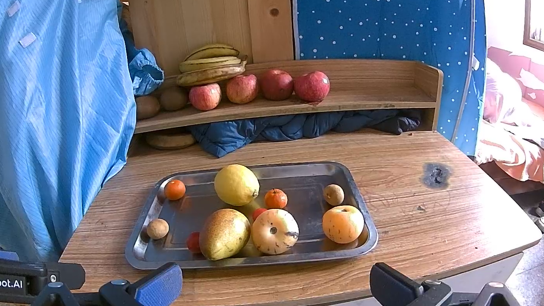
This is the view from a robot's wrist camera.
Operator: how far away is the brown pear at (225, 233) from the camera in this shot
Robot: Approximately 299 millimetres.
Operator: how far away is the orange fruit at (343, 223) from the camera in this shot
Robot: Approximately 313 millimetres.
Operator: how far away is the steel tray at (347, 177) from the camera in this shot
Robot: Approximately 422 millimetres.
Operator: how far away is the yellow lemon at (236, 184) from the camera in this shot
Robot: Approximately 381 millimetres.
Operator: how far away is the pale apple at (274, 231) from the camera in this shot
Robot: Approximately 309 millimetres.
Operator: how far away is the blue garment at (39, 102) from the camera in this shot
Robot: Approximately 316 millimetres.
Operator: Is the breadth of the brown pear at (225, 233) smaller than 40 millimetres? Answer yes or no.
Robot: No.
